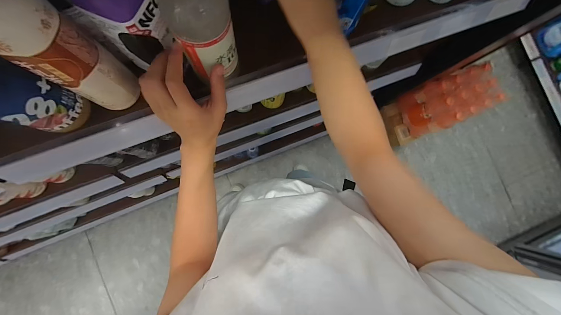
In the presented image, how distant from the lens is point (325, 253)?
0.224 m

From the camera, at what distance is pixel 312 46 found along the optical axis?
0.812 ft

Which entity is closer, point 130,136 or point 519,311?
point 519,311

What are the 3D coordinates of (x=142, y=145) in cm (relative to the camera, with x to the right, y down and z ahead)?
(-31.0, -2.6, 53.0)

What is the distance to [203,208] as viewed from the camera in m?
0.360

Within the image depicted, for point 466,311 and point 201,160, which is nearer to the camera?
point 466,311

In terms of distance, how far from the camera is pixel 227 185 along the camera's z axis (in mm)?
1444

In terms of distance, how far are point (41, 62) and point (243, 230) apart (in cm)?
26.7

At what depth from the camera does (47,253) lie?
4.629 ft

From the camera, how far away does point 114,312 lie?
1.416 metres

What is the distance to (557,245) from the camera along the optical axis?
1.663 metres

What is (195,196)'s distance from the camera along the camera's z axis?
353 mm

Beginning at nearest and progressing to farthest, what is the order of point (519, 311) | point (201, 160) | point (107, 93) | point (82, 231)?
point (519, 311), point (107, 93), point (201, 160), point (82, 231)

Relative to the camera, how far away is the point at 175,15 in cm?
21.3

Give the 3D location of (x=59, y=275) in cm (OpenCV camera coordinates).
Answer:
(-129.5, 69.1, 138.7)

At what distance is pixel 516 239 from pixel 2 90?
2.170 metres

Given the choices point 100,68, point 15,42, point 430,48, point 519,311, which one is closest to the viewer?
point 519,311

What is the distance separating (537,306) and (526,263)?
5.935 ft

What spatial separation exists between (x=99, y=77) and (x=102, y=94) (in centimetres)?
3.1

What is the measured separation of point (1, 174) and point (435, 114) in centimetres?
114.0

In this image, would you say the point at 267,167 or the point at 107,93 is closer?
the point at 107,93

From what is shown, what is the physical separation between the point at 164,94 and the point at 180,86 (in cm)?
2.0

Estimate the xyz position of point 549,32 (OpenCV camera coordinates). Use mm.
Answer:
(1780, -830, 1570)
